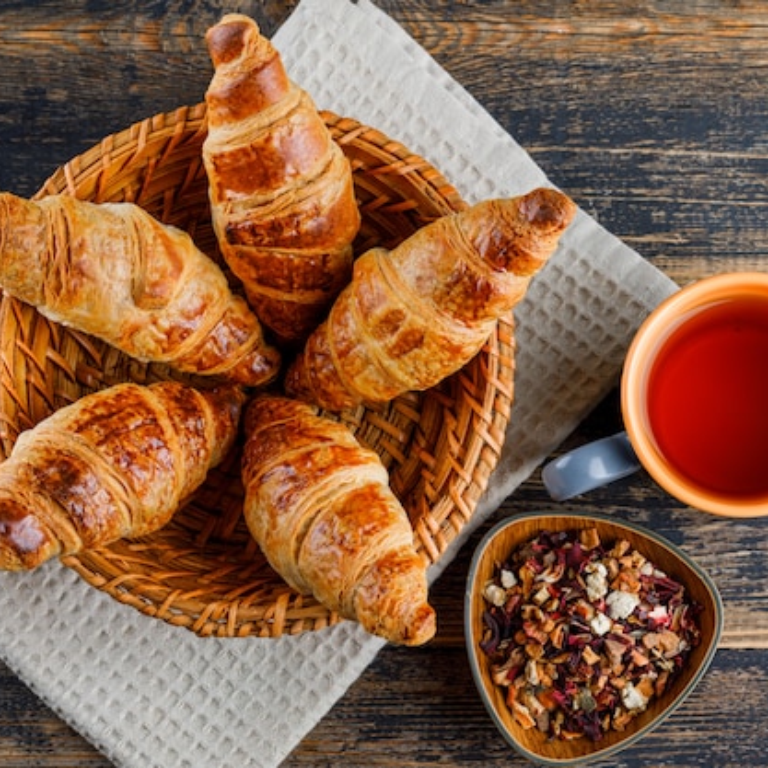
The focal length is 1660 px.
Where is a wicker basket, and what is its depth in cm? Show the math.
Location: (212, 522)
Edges: (43, 186), (433, 558)
Size in pixels = sqrt((433 - 43)^2 + (558 - 186)^2) = 539 px
Physical size: about 20.5 cm
Depth = focal length * physical size / size in pixels = 1660 * 20.5 / 539 = 63.1 cm
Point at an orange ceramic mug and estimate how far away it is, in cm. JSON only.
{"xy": [732, 398], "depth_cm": 66.7}
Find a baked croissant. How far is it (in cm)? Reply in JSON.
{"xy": [113, 280], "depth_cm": 58.9}
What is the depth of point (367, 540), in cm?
58.5
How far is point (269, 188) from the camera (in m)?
0.590
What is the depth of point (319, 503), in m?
0.595
